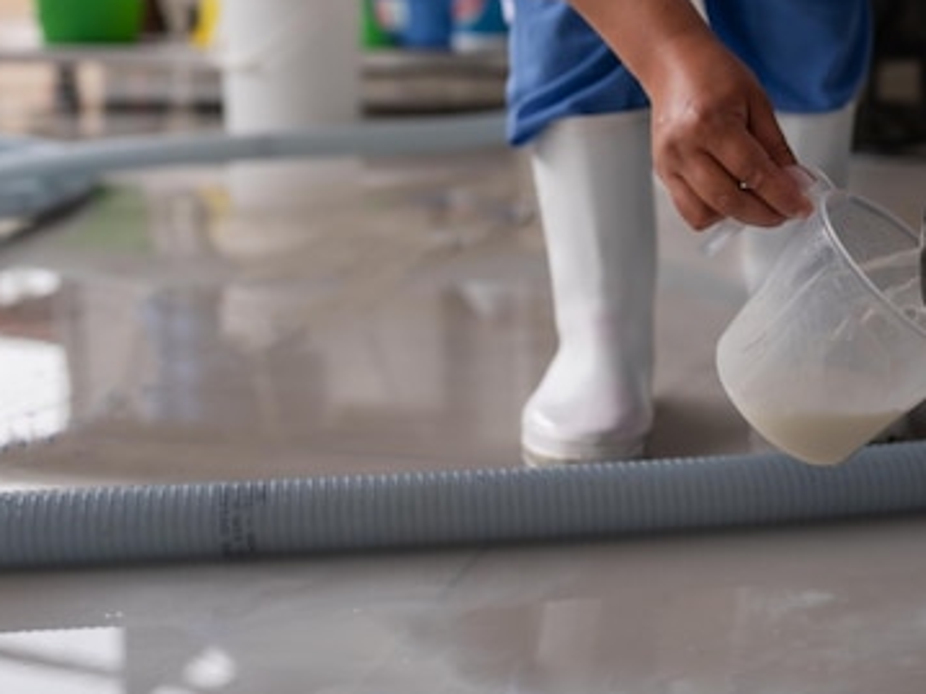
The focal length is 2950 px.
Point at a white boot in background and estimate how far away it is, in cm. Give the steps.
Pixel: (597, 290)
Edge pixels: (591, 460), (602, 117)
Size in pixels = √((602 − 591)² + (460 − 117)²) = 343 px
Physical size ≈ 29.3 cm
Distance = focal length × physical size ÷ size in pixels = 2950 × 29.3 ÷ 343 = 252.0 cm
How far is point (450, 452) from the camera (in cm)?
253.5
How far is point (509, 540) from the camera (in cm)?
233.9
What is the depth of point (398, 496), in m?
2.326
